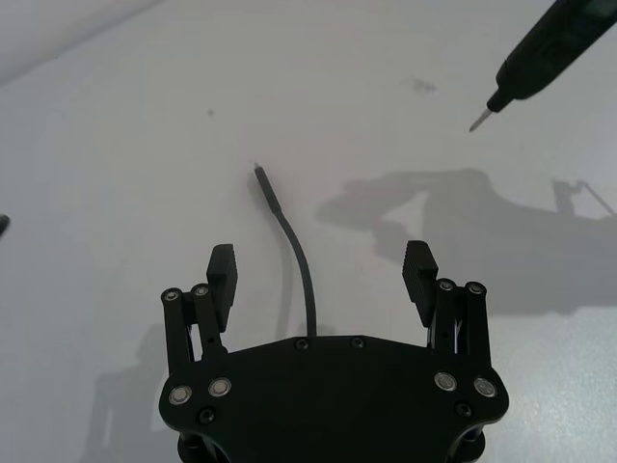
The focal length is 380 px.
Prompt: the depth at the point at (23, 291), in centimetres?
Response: Approximately 27.3 cm.

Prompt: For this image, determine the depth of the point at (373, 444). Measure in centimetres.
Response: The depth is 8.6 cm.

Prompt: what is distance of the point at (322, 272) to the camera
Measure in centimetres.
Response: Maybe 25.9 cm.

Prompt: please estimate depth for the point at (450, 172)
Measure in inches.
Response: 11.8 in or so.

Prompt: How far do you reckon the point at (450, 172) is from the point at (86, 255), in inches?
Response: 11.4 in or so.

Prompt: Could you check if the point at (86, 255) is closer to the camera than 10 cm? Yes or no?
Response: No

